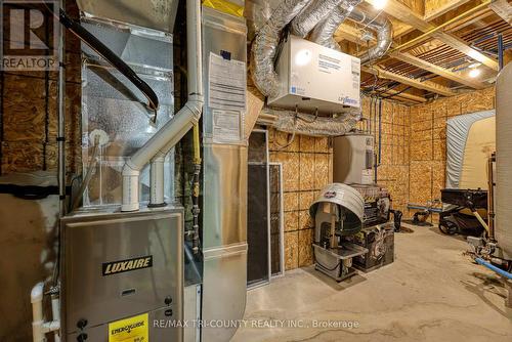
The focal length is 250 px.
The black hose at <110, 57> has a width of 1.6 inches.
The white pvc pipe at <157, 180> has a width of 2.2 inches.
